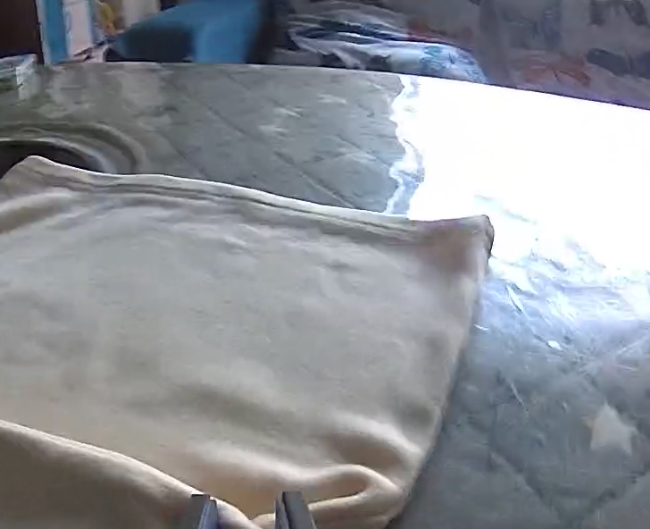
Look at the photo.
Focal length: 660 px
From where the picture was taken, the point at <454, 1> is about 179 centimeters away.
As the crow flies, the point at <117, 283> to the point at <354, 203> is 14 centimeters.
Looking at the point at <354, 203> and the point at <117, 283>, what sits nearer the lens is the point at <117, 283>.
